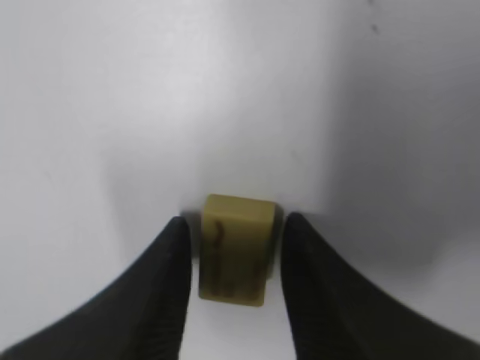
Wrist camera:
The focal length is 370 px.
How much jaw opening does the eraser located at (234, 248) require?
2.0 cm
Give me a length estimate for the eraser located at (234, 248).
3.2 cm
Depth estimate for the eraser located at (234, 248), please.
10.5 cm
